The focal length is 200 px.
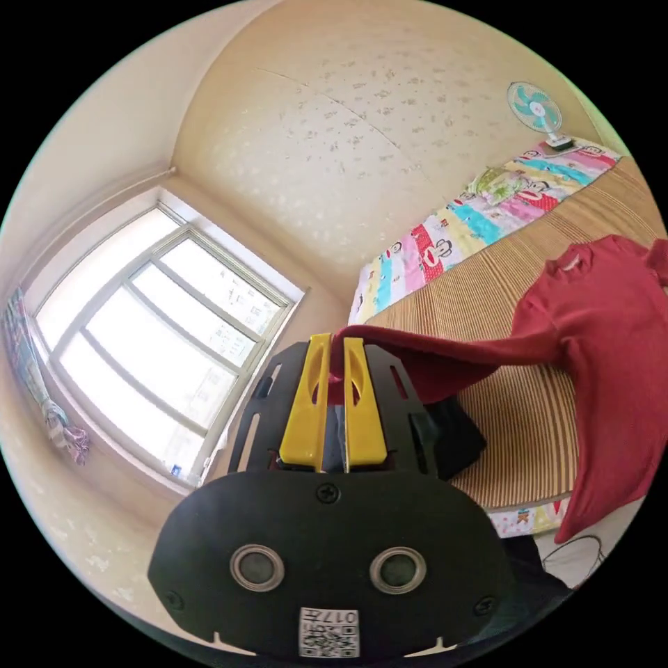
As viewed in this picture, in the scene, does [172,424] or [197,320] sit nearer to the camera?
[172,424]

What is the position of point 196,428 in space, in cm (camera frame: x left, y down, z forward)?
(103.5, 65.0, 114.0)

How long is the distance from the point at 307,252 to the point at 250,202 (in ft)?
2.73

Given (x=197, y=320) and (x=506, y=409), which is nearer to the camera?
(x=506, y=409)

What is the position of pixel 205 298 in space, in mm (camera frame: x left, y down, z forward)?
(1252, -397, 1603)

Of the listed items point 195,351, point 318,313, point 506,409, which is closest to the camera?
point 506,409

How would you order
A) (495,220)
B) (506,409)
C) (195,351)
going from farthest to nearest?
(195,351), (495,220), (506,409)

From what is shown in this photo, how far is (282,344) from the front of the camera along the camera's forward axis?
1.55m

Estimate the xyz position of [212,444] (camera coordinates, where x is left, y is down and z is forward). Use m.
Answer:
(0.863, 0.722, 1.086)

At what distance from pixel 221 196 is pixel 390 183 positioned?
1.79 meters

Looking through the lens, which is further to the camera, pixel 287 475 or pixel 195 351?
pixel 195 351

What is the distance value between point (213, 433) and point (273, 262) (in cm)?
159.8

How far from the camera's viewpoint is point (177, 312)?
1407 mm

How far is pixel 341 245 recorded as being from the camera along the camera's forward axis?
174.8 centimetres

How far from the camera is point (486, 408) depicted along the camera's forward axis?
0.36 metres

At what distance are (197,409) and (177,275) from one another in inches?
50.21

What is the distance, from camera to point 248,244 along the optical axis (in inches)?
68.04

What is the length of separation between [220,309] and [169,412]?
1.01m

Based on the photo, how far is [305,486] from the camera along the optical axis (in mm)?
47

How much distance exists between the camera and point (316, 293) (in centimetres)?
197.0

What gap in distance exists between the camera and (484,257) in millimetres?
621

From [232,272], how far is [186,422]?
153.2 centimetres

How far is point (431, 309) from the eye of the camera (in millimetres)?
748
